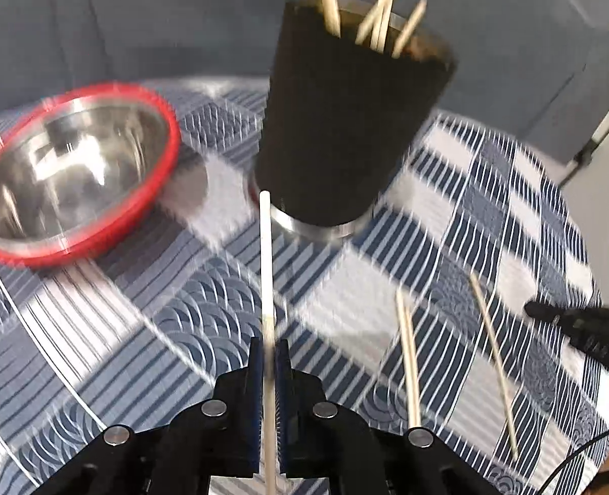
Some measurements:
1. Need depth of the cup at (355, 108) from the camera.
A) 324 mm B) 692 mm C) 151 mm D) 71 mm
C
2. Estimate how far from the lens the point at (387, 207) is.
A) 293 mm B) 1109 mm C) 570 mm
A
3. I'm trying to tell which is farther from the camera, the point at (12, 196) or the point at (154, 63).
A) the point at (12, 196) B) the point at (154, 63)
B
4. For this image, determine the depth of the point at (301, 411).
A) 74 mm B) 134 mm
A
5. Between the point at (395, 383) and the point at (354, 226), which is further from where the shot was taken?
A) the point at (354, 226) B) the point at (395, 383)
A
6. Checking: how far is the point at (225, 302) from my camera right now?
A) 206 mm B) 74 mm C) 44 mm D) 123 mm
A
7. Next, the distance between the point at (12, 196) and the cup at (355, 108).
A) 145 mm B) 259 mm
B
